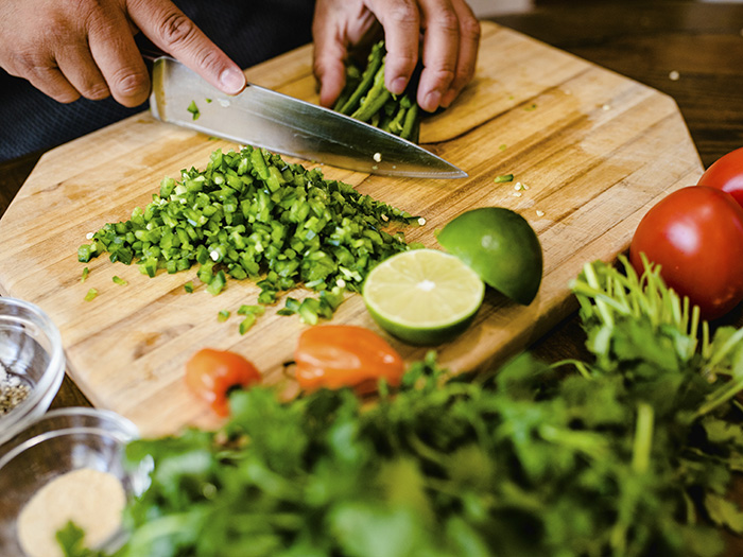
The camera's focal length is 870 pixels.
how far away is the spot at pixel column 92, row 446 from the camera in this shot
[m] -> 0.365
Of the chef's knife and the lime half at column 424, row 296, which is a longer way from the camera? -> chef's knife
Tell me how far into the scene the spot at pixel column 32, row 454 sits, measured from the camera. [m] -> 0.363
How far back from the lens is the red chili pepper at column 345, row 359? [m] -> 0.362
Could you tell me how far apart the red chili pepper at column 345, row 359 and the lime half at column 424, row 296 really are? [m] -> 0.047
